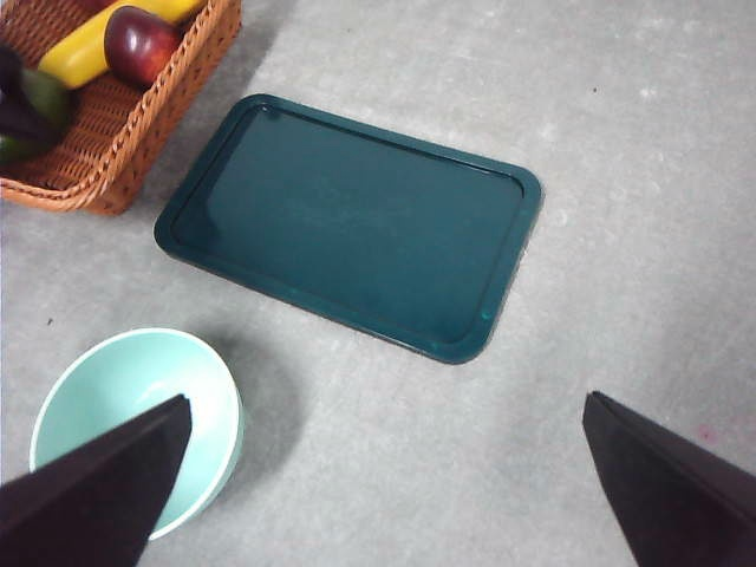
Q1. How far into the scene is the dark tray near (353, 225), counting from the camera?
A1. ~40.8 cm

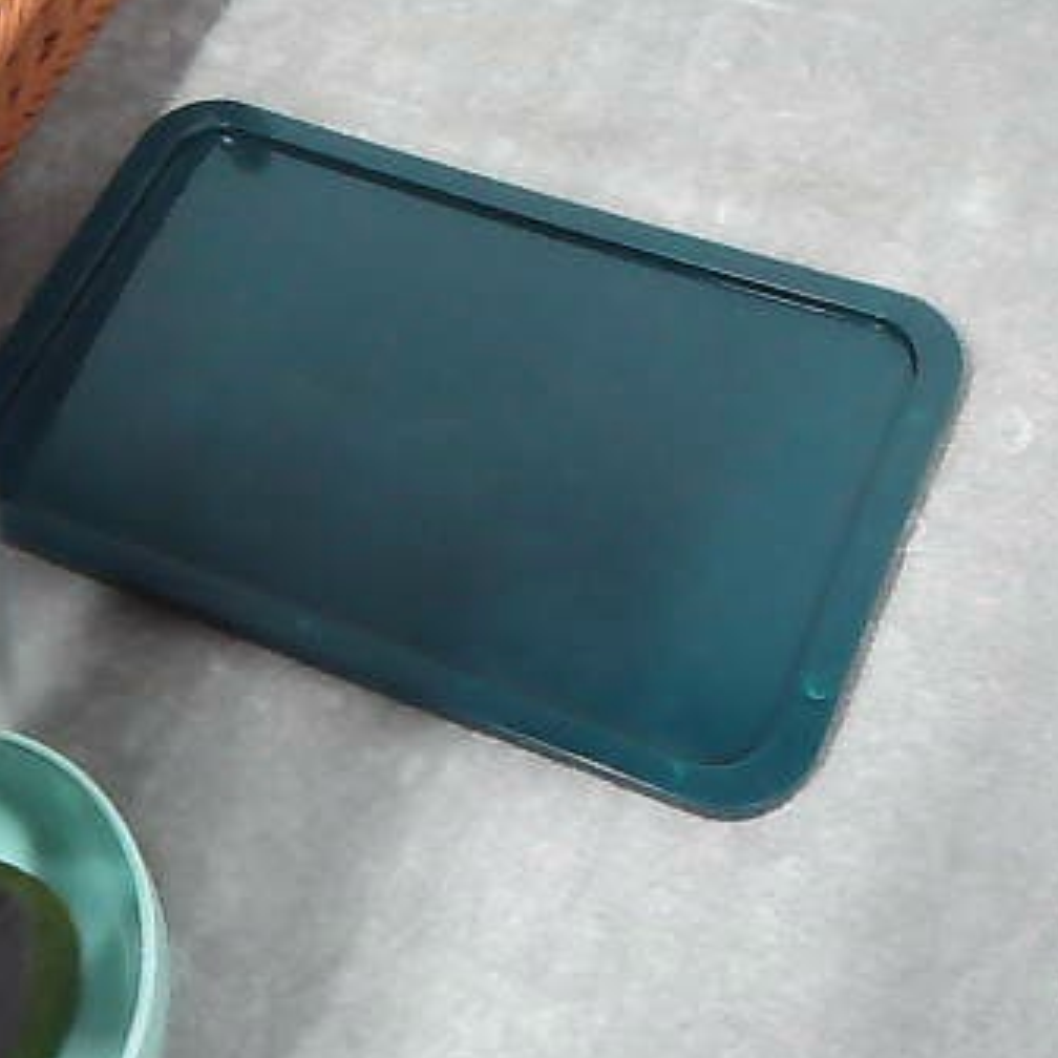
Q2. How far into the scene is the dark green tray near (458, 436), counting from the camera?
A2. ~41.1 cm

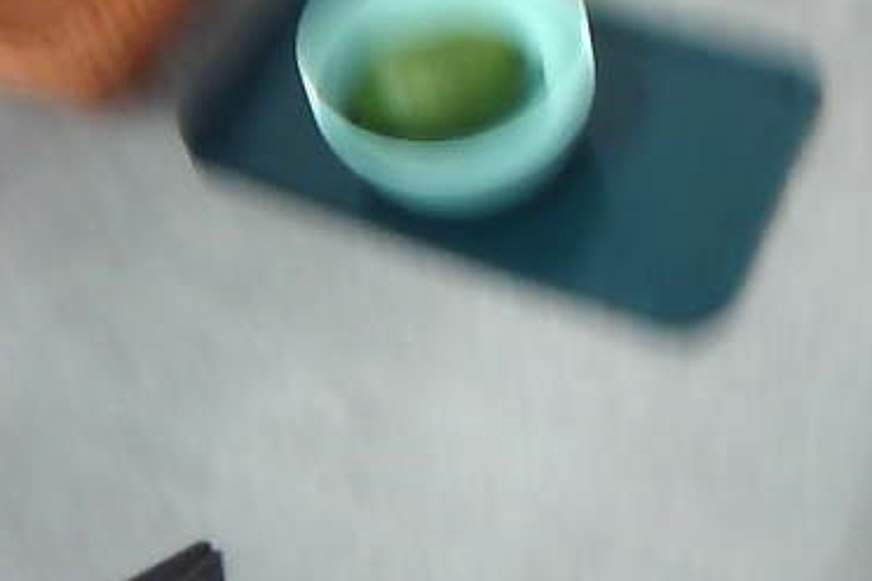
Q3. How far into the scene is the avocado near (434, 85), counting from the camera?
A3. ~43.3 cm

